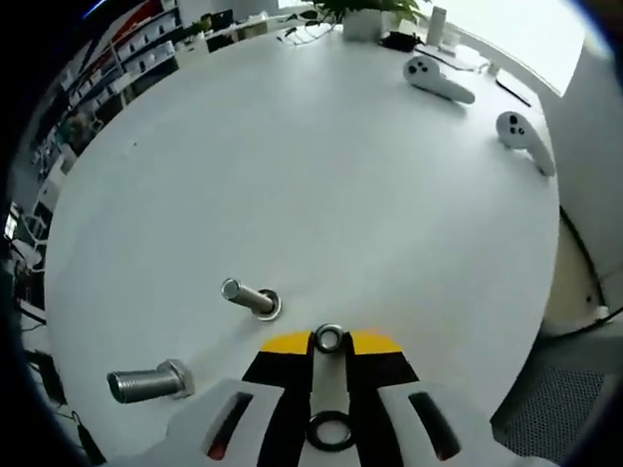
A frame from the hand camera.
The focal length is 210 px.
Operator: Give an estimate of the distance between the small washer near (329, 340) and the threaded bolt near (249, 298).
(A) 0.129 metres (B) 0.270 metres (C) 0.562 metres (D) 0.062 metres
Robot: D
Operator: What's the depth to the white table near (331, 184)?
(A) 0.173 metres (B) 0.085 metres
Robot: A
Operator: What is the true 3D distance from the spot at (284, 356) to the white table near (331, 184)?
(A) 0.136 metres (B) 0.234 metres (C) 0.400 metres (D) 0.080 metres
Robot: A
Operator: Estimate how far from the lens the small washer near (329, 340) is.
(A) 0.061 metres (B) 0.121 metres
Robot: B
Operator: Which sits further from the lens, the spot at (388, 382) or the threaded bolt near (249, 298)?
(A) the threaded bolt near (249, 298) (B) the spot at (388, 382)
Robot: A
Operator: Depth estimate for the spot at (284, 356), please.
(A) 0.135 metres (B) 0.076 metres
Robot: B
